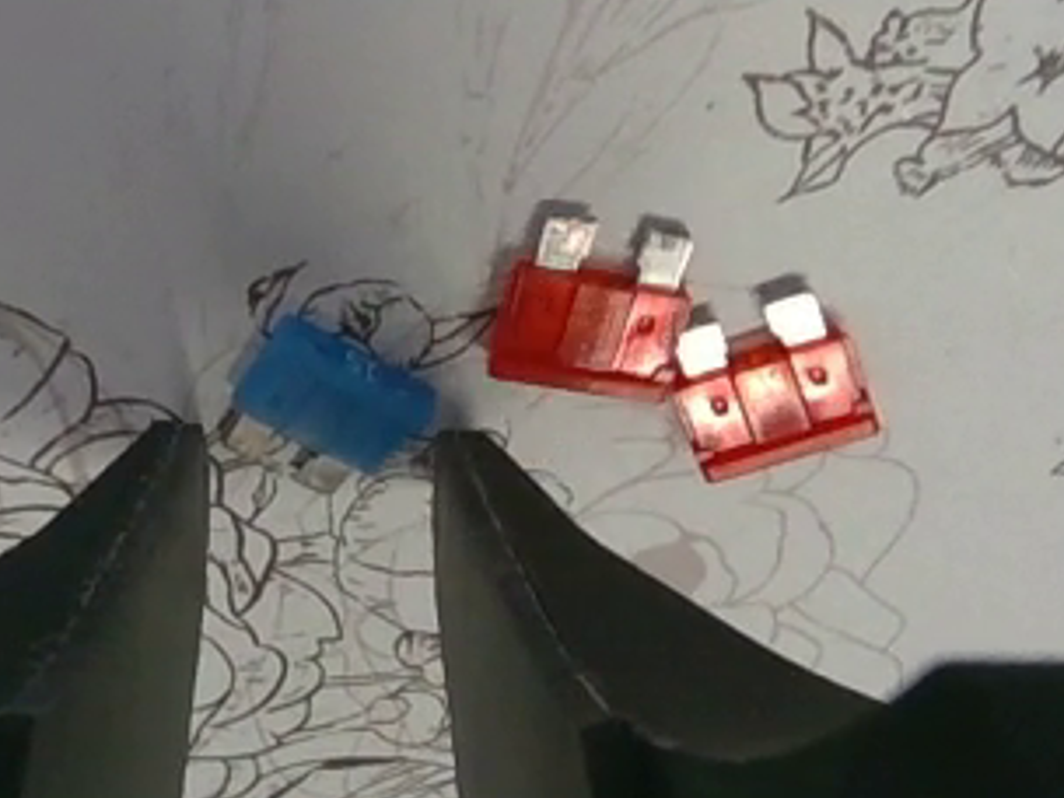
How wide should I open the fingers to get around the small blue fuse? 2.0 centimetres
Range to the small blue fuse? 14.5 centimetres
